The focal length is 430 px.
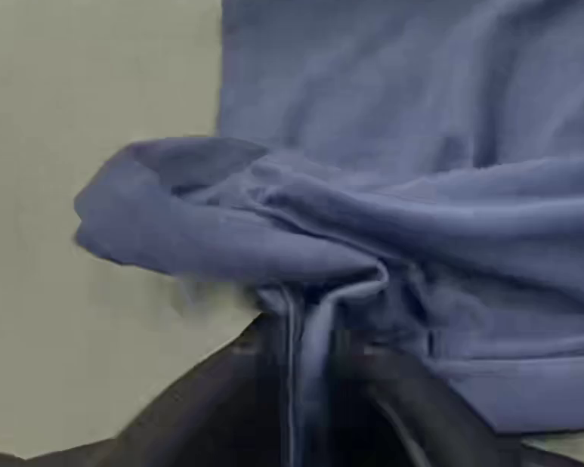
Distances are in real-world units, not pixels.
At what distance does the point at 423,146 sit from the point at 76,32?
0.311m

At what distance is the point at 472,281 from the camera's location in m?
0.149

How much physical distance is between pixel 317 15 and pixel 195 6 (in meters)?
0.116

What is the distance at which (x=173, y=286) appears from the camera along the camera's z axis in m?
0.162

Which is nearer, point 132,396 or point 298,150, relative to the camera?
point 132,396

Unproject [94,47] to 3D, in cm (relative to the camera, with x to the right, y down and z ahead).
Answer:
(-15.9, -14.0, 29.3)

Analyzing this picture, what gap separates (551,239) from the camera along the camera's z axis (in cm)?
14.0

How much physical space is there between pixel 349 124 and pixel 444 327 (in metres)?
0.100

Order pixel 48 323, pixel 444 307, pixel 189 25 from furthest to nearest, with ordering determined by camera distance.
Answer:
pixel 189 25, pixel 48 323, pixel 444 307

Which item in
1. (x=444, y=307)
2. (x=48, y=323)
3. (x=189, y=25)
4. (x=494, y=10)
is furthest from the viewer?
(x=189, y=25)

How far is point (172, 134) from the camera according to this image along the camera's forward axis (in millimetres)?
222

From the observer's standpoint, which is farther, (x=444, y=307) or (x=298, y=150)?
(x=298, y=150)

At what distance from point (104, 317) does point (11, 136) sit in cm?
17.1

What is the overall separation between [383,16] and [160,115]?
14.3 centimetres

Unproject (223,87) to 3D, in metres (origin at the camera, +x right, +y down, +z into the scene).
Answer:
(-0.040, -0.082, 0.233)

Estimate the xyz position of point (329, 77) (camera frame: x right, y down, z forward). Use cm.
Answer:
(1.9, -7.9, 20.7)

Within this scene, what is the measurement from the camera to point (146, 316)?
0.168 m

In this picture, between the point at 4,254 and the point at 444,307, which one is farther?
the point at 4,254

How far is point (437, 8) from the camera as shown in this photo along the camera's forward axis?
221 millimetres

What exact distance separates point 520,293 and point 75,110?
270 mm

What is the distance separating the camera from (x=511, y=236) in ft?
0.466

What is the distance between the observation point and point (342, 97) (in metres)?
0.200

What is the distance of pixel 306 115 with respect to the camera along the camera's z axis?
0.199 meters
